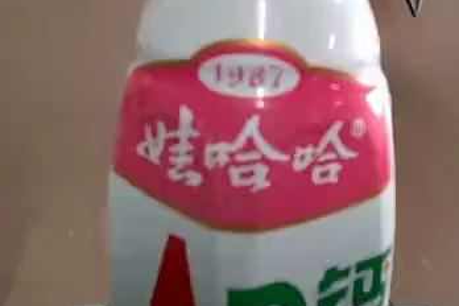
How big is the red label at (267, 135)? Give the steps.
Real span ≈ 4.5 cm
Edges: (119, 135), (388, 135)
Apparent span = 388 − 119 = 269 px
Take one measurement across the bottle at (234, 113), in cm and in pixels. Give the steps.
Real span ≈ 4.5 cm
Edges: (120, 113), (389, 113)
Apparent span = 389 − 120 = 269 px
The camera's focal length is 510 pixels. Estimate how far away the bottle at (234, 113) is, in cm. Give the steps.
Distance = focal length × real span ÷ apparent span = 510 × 4.5 ÷ 269 = 8.5 cm
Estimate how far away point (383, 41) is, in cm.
68.1
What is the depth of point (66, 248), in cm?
33.8
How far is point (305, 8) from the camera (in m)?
0.083
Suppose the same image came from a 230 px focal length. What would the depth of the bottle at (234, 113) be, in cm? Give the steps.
Distance = focal length × real span ÷ apparent span = 230 × 4.5 ÷ 269 = 3.8 cm
